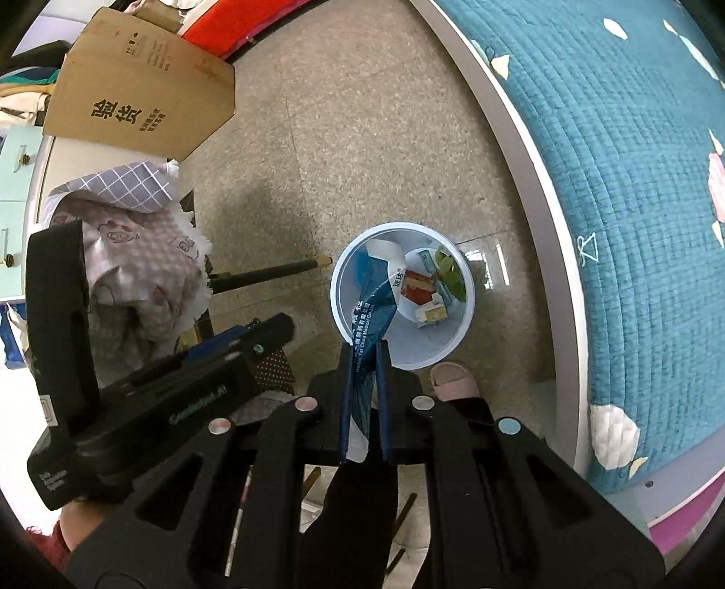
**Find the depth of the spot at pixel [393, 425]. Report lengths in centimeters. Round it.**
Looks like 7 centimeters.

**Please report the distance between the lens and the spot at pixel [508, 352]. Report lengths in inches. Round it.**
Around 25 inches.

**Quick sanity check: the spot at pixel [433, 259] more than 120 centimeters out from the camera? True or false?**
false

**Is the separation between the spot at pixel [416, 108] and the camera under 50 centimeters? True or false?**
false

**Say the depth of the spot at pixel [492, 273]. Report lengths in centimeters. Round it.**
Maybe 63 centimeters.

